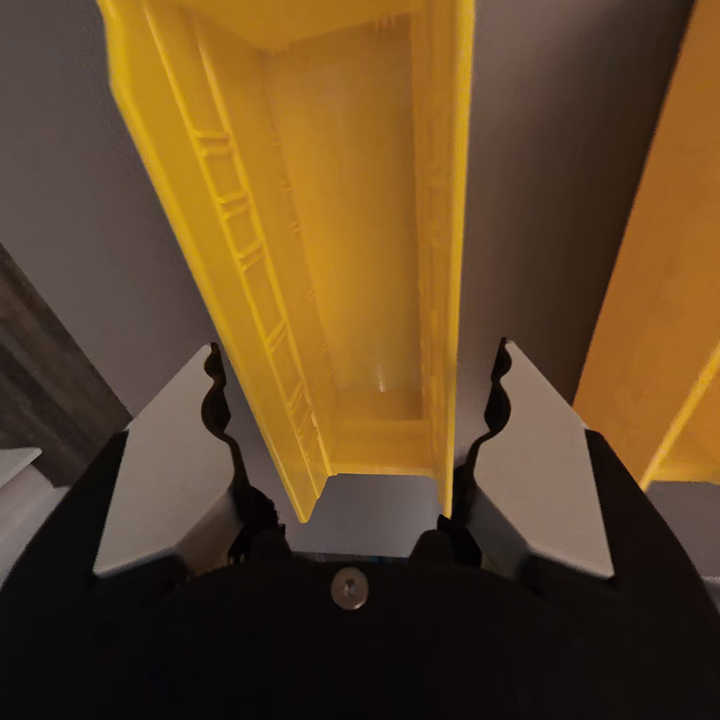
As far as I can tell, the spot at x=187, y=160 is 11.6 cm from the camera.
In terms of distance to the camera, between the spot at x=670, y=210 and the spot at x=46, y=134 the larger belongs to the spot at x=46, y=134.
As far as I can tell, the spot at x=257, y=42 is 15.2 cm from the camera.
Of the spot at x=537, y=407 and the spot at x=631, y=529, the one farther from the camera is the spot at x=537, y=407.
The Euclidean distance from the spot at x=221, y=559 to the spot at x=631, y=529 measures 8.3 cm.
The camera depth at the spot at x=221, y=559 is 7.0 cm.
Straight-line distance, the spot at x=257, y=42 to the spot at x=46, y=134: 15.7 cm.
